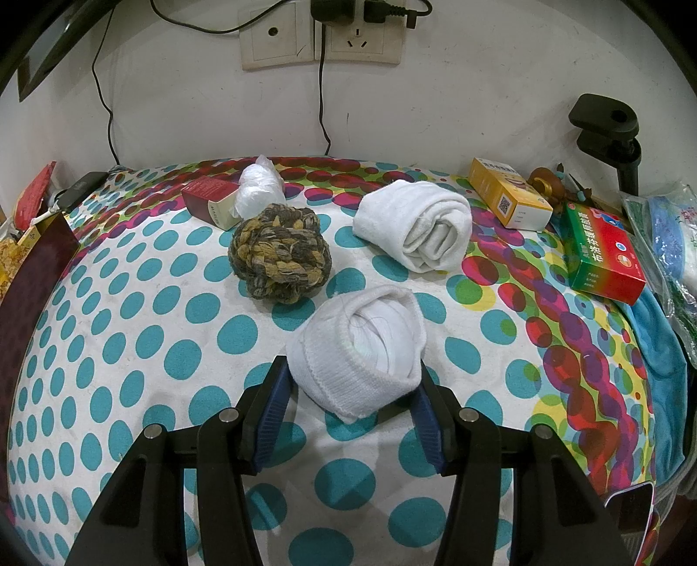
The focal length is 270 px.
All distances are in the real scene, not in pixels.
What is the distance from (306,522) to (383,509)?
0.032 m

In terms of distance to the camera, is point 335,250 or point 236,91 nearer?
point 335,250

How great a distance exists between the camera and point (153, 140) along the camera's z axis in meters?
0.277

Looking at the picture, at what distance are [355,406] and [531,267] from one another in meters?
0.176

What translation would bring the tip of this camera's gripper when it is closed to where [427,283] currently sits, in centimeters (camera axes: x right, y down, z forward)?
(4.8, -4.4, 3.2)

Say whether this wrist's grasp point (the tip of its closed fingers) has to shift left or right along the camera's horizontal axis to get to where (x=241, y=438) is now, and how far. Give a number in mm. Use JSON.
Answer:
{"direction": "left", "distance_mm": 32}

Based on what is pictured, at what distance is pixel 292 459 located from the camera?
0.324 feet

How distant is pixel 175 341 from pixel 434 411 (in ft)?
0.463

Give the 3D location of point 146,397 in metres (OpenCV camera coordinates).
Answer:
(-0.111, 0.056, 0.110)

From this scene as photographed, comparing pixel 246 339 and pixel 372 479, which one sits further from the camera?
pixel 246 339

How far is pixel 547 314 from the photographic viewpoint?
0.147 m

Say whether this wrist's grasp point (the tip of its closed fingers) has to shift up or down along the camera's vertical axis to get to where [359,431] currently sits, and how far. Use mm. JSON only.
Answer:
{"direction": "down", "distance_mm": 23}

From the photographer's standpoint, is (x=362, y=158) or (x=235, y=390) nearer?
(x=235, y=390)

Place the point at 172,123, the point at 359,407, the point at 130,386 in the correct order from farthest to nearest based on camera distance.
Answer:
the point at 172,123, the point at 130,386, the point at 359,407

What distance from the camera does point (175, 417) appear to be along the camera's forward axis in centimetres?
10.6

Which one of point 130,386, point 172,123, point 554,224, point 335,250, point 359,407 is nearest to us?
point 359,407

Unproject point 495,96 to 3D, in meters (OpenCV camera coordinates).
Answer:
(0.148, -0.201, 0.185)

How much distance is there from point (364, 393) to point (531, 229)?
0.729ft

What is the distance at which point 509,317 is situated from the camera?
0.477ft

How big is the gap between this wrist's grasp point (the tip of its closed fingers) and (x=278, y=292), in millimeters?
52

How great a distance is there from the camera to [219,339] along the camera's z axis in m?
0.136

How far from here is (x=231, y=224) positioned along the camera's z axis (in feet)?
0.640

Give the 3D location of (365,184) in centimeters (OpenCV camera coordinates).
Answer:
(1.6, -10.4, 23.8)

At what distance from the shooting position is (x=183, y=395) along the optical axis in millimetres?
114

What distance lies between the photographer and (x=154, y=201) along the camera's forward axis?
23.9 cm
